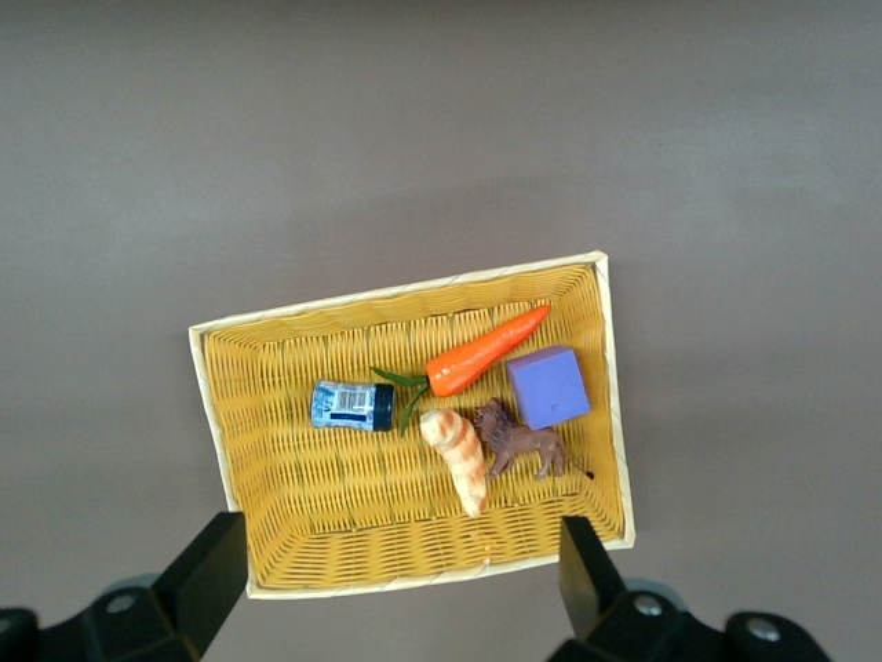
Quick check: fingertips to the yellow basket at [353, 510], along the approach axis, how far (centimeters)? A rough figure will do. 39 cm
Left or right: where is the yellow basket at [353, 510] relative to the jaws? Left
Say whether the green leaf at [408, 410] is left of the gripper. Yep
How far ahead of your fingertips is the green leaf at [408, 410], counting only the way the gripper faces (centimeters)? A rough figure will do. 37 cm
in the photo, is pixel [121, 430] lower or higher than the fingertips Higher
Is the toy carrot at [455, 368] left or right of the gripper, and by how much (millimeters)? 25 mm to the right
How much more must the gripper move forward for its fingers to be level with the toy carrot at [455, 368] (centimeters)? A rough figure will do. 36 cm
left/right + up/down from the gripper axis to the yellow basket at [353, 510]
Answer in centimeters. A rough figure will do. 8 cm to the left, 18 cm down
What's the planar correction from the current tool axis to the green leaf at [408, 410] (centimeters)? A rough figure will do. 2 cm to the left, 6 cm down
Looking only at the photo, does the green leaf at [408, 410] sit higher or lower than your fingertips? Higher
